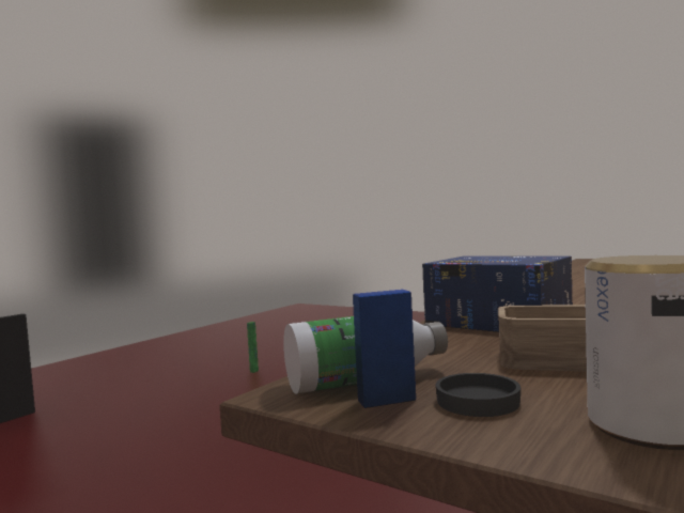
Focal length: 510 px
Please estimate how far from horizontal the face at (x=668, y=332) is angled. 90 deg
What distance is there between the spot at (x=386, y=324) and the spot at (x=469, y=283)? 279 millimetres
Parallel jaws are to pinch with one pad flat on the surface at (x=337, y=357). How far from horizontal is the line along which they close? 7 deg
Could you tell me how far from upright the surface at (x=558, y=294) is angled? 0 deg
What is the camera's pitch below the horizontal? 4 deg
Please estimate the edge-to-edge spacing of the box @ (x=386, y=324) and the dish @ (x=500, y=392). 16 millimetres
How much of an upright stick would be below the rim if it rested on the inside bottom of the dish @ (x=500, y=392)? 10 millimetres
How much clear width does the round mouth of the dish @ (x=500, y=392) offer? 57 millimetres
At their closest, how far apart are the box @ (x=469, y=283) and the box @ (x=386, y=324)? 245 millimetres
